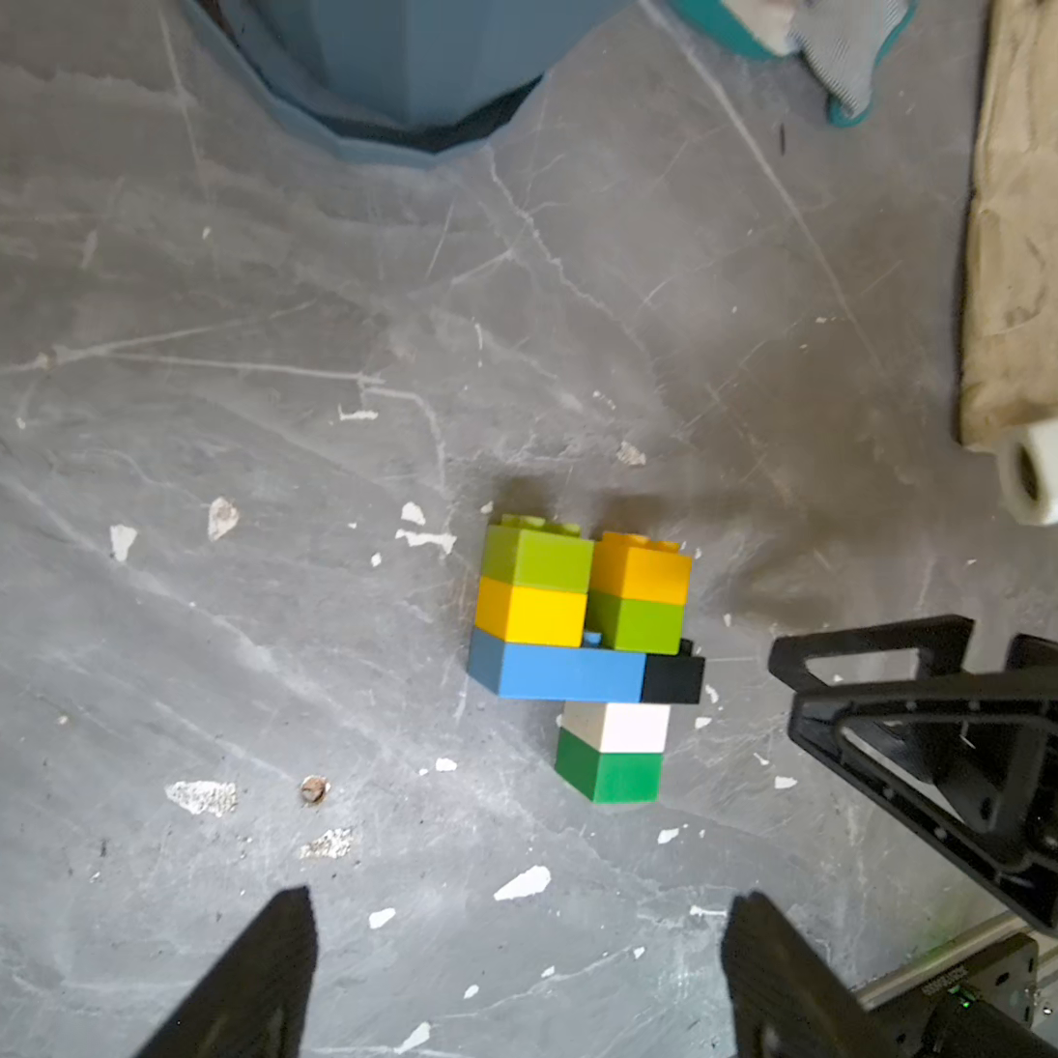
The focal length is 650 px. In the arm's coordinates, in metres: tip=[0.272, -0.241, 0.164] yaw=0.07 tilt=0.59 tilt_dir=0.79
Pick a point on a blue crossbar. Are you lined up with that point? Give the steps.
Blue crossbar: pixel (557, 670)
Where the gripper would land: (316, 681)
Error right in the picture ≈ 0.081 m
Error up in the picture ≈ 0.001 m
Picture right, in the arm's axes = (cos(yaw), sin(yaw)) = (cos(0.07), sin(0.07)) = (0.998, 0.070)
Picture up, in the arm's axes = (-sin(yaw), cos(yaw)) = (-0.070, 0.998)
Move = error right · picture right + error up · picture up = 0.081 · (0.998, 0.070) + 0.001 · (-0.070, 0.998) = (0.081, 0.007) m
Target = tip + move = (0.272, -0.241) + (0.081, 0.007) = (0.353, -0.234) m
Distance to move = √(0.081² + 0.007²) = 0.081 m
Lined up (within 0.02 m)? 0.081 ≥ 0.02, so no
